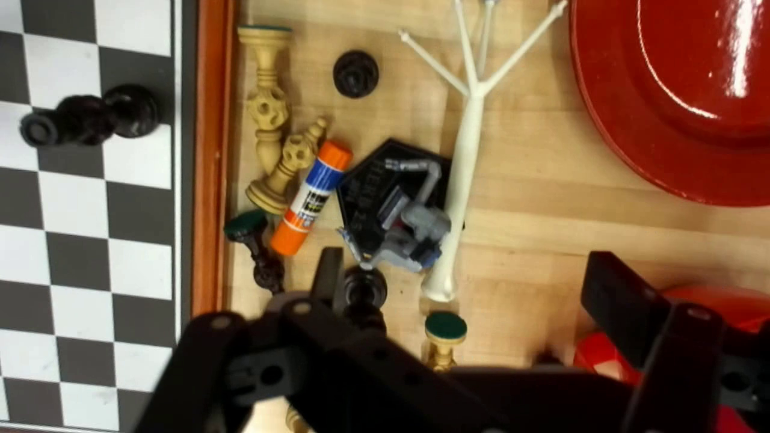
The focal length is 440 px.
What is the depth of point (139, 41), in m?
0.244
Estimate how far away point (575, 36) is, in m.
0.250
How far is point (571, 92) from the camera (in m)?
0.279
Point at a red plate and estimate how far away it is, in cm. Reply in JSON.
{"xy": [662, 132], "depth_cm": 27.5}
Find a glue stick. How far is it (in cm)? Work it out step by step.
Position in the image: (311, 198)
Opposite edges: (281, 254), (341, 145)
Size in pixels = √((341 − 281)² + (254 − 145)²) = 124 px
Actual size ≈ 8.2 cm
Depth = focal length × actual size / size in pixels = 440 × 8.2 / 124 = 29.1 cm
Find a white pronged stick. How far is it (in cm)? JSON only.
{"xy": [464, 174], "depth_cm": 26.2}
